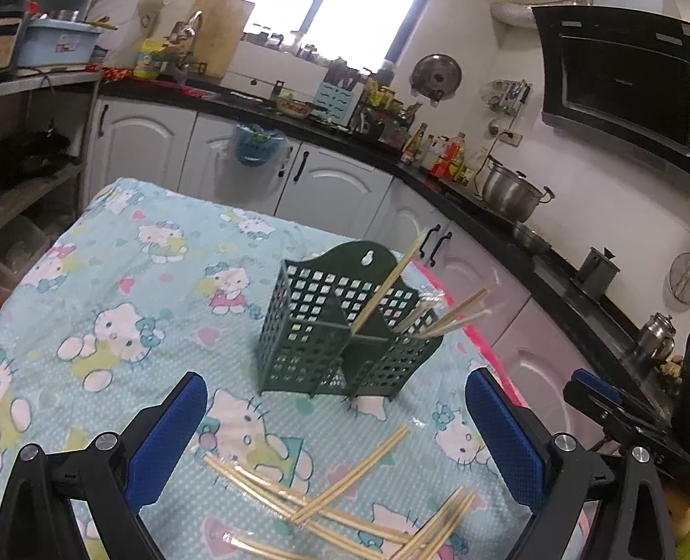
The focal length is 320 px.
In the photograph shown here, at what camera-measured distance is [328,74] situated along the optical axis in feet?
4.688

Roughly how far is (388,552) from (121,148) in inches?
52.48

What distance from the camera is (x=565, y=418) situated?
473mm

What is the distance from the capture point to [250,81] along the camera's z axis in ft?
4.419

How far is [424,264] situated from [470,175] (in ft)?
2.493

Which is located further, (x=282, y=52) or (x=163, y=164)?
(x=282, y=52)

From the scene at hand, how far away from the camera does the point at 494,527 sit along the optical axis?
0.247 metres

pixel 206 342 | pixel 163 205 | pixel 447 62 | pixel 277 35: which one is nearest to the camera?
pixel 206 342

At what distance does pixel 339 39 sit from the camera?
1404mm

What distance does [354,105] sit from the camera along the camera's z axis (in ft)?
5.052

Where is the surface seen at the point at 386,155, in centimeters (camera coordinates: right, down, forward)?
(20.8, -61.6, 148.1)

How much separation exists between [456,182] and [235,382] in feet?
5.011

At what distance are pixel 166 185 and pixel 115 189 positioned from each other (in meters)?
0.637

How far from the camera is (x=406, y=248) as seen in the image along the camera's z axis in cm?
112.0

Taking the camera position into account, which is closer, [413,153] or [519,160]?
[519,160]

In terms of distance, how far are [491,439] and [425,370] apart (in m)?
0.380

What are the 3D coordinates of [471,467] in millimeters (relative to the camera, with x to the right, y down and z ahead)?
(158, 228, 319)

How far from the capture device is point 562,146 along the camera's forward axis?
1102mm

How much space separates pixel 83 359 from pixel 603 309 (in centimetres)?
131.3

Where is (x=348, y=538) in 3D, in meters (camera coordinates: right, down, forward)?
(0.006, 0.218, 0.204)

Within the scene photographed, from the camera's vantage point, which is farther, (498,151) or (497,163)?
(498,151)

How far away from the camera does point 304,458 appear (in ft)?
0.849

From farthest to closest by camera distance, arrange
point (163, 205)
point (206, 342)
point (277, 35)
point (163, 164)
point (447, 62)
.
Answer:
point (447, 62)
point (277, 35)
point (163, 164)
point (163, 205)
point (206, 342)
